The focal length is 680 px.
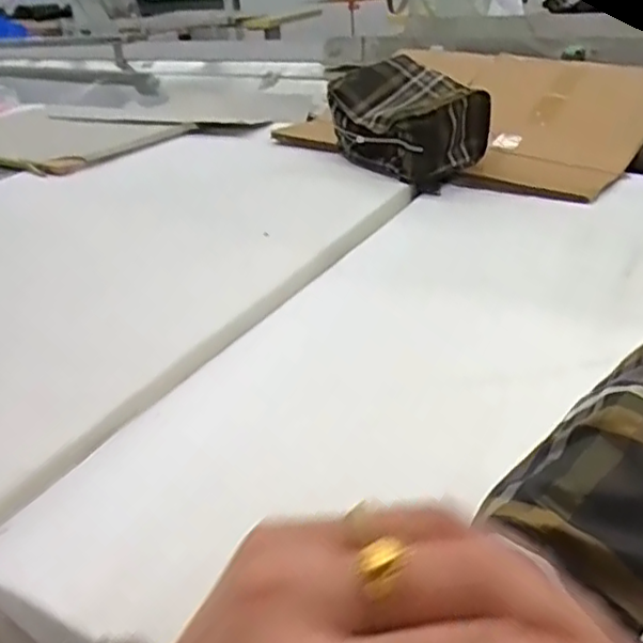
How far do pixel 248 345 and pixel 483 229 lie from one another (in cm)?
39.0

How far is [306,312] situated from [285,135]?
2.600 feet

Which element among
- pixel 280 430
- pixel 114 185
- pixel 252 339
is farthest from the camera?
pixel 114 185

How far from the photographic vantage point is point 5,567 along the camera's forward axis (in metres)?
0.50

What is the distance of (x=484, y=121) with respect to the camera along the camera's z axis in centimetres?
112.1

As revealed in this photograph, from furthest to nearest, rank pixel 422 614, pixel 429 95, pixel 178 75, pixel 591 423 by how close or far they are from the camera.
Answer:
pixel 178 75
pixel 429 95
pixel 591 423
pixel 422 614

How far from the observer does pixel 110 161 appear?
4.395 feet

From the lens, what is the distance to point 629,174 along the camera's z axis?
1.09 metres

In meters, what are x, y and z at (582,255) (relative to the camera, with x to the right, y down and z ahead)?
(0.310, -0.078, 0.810)

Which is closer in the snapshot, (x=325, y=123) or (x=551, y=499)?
(x=551, y=499)

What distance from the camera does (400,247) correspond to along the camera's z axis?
88.8 cm

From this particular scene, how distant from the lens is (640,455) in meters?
0.29

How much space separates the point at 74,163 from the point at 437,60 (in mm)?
831

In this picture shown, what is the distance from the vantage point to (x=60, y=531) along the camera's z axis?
0.52 meters

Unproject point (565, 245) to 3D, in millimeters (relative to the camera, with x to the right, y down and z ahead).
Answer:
(301, -94, 841)

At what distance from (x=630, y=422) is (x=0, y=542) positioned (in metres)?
0.43

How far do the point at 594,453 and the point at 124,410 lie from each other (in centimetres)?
42.7

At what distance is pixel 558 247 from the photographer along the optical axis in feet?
2.74

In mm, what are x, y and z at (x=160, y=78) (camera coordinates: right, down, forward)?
(-519, -784, 2204)

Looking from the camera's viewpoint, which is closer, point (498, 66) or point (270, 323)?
point (270, 323)

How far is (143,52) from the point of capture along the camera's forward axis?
2459 millimetres

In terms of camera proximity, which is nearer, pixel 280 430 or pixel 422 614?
pixel 422 614

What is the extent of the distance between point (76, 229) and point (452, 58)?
925 mm
